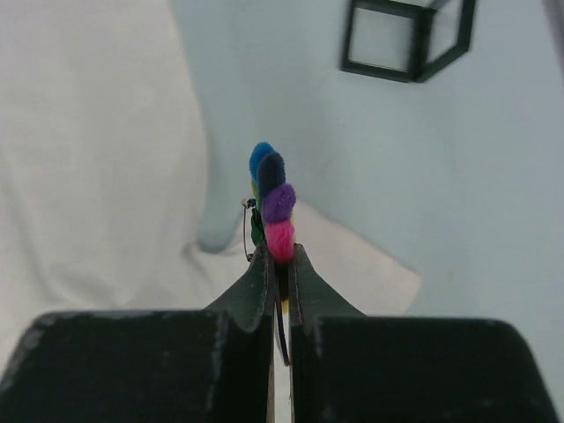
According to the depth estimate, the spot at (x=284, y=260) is 120 mm from the camera.
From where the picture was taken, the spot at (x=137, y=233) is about 300 mm away.
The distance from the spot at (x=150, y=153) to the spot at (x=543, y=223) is 371 mm.
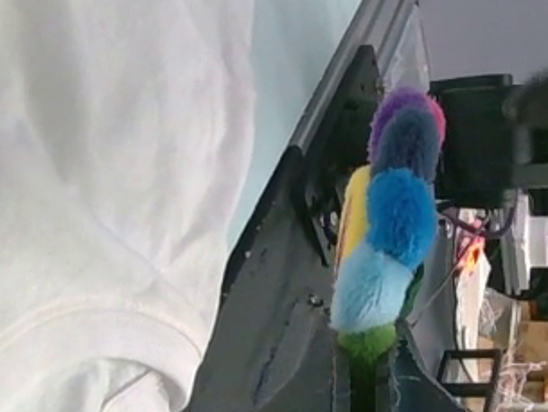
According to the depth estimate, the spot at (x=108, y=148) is 283 mm from the camera.
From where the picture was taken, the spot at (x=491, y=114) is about 436 mm away.
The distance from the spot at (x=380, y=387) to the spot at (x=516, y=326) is 4746 mm.
